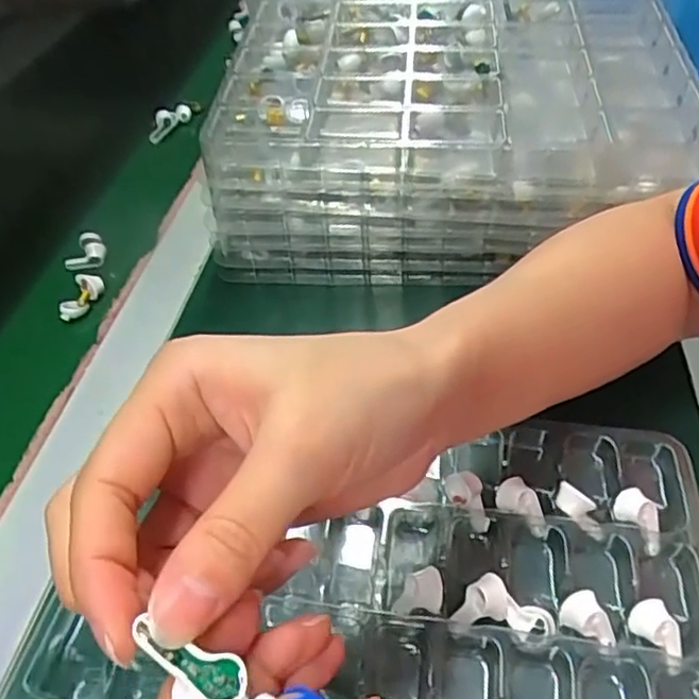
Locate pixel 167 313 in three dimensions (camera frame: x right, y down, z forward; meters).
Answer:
(-0.122, -0.024, 0.437)

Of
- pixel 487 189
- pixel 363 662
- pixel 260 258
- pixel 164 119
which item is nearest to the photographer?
pixel 363 662

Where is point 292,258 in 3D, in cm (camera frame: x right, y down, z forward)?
(-3.7, -5.9, 42.4)

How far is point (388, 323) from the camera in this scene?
1.458 ft

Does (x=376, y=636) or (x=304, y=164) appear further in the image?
(x=304, y=164)

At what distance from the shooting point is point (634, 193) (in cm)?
37.9

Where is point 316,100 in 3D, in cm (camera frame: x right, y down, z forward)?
(-2.3, -16.8, 43.9)

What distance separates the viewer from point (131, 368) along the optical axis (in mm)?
394

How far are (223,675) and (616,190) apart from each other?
0.339 meters

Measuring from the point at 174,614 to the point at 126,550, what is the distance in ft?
0.067

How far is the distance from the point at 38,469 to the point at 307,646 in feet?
0.712

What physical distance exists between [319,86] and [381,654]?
1.122 ft

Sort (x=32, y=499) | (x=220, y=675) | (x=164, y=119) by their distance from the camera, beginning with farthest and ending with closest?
(x=164, y=119) > (x=32, y=499) > (x=220, y=675)

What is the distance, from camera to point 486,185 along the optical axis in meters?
0.379

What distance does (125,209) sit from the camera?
92.8 cm

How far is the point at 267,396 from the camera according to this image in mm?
173

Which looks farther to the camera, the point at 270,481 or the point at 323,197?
the point at 323,197

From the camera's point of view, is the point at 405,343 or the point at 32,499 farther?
the point at 32,499

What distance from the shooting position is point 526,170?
14.72 inches

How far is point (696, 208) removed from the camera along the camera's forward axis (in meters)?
0.295

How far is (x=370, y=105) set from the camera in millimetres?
445

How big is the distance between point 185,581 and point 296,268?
0.298 meters
